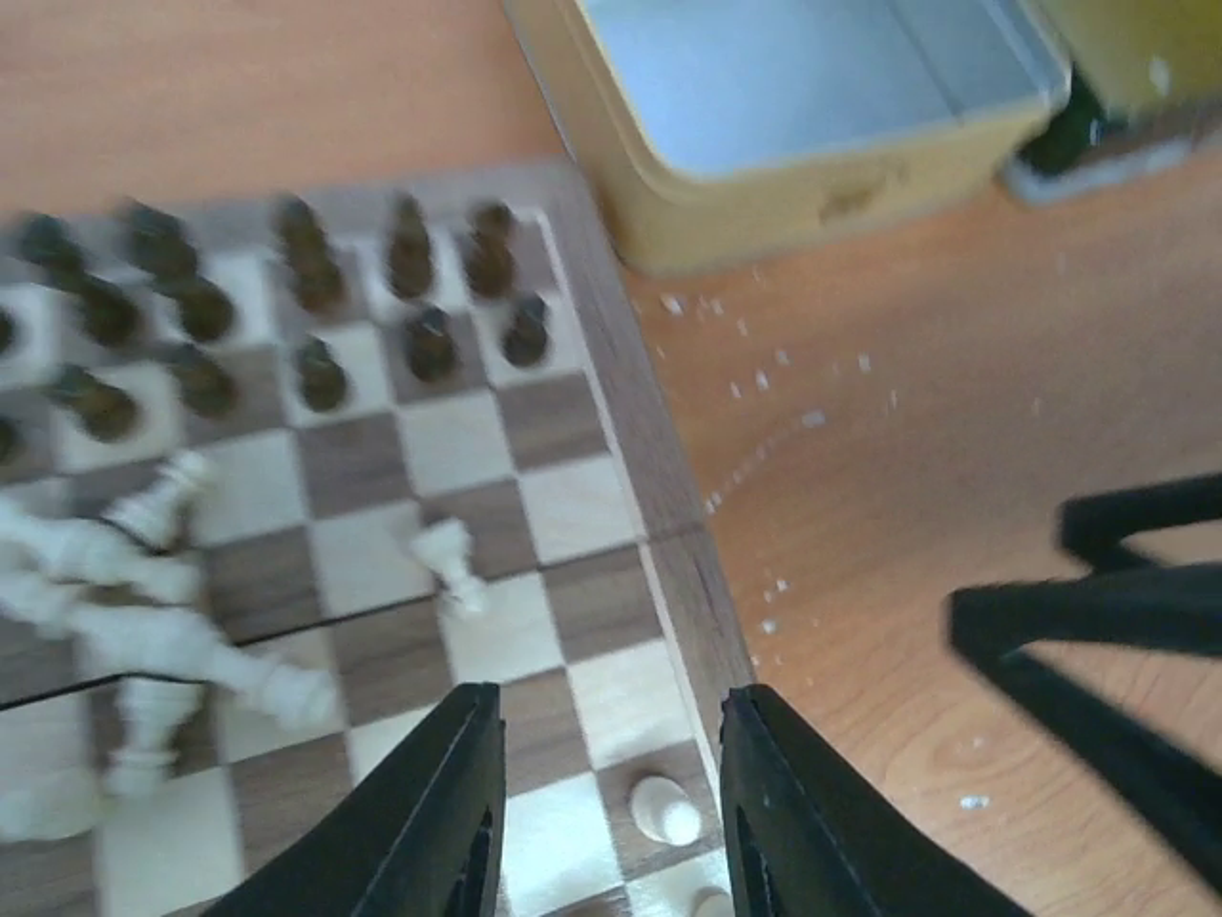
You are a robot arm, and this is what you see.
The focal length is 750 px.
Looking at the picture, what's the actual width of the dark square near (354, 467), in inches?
1.1 in
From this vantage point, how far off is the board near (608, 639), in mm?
218 mm
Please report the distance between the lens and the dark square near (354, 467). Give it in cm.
22.1 cm
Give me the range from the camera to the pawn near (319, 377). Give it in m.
0.208 m
